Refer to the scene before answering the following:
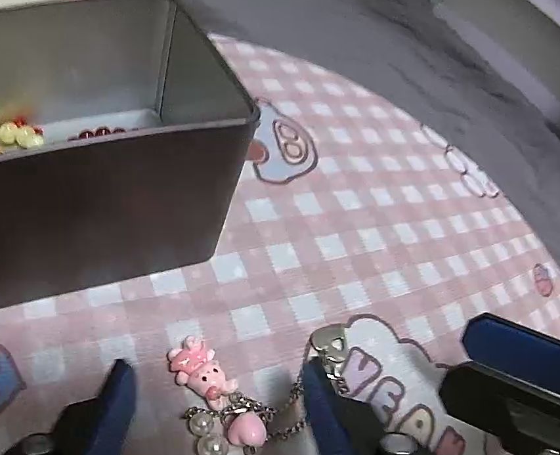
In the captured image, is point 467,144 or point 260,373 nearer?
point 260,373

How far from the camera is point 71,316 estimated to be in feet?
0.40

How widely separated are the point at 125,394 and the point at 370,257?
123 millimetres

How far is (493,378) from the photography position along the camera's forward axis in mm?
94

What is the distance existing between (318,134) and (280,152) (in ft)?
0.11

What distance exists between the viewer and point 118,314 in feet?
0.42

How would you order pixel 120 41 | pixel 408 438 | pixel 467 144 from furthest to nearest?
pixel 467 144, pixel 120 41, pixel 408 438

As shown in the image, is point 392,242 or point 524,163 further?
point 524,163

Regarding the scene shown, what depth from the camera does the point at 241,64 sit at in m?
0.25

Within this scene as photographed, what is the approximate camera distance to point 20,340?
10.9 cm

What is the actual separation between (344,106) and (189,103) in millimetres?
135

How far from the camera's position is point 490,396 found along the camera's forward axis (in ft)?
0.31

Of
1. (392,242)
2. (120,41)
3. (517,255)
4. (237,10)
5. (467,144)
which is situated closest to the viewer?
(120,41)

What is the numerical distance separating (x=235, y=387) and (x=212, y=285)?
0.127 feet

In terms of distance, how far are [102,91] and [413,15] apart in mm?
1268

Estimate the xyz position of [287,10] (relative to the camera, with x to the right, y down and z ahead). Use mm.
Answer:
(34, -499, 842)

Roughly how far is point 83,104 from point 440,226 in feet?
0.63

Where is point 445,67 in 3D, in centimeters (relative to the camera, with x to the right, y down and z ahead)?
(43.0, -40.8, 92.2)

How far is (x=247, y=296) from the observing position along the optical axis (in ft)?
0.49

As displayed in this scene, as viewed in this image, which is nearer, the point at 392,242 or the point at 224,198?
the point at 224,198

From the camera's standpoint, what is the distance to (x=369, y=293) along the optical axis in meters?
0.17

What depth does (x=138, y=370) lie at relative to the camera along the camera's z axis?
0.12 meters

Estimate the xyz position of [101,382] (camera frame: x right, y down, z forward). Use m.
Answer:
(-0.055, 0.048, 0.112)
